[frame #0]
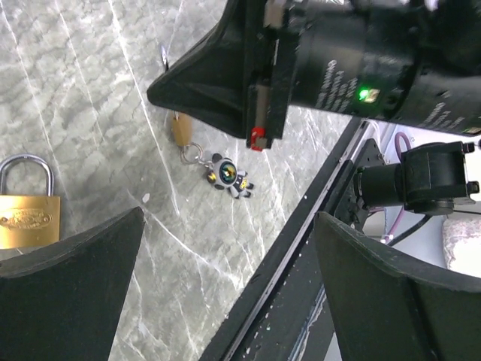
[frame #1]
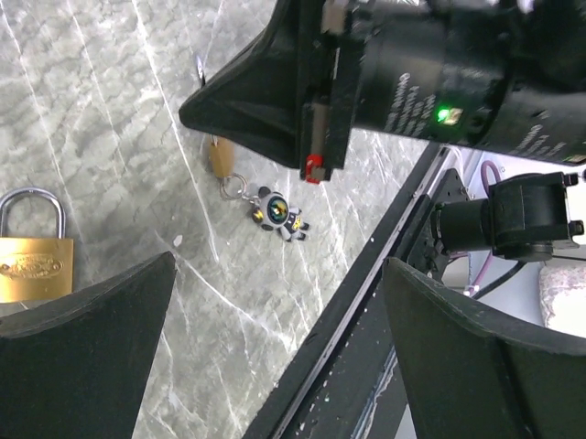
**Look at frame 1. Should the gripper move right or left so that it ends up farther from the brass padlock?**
Right

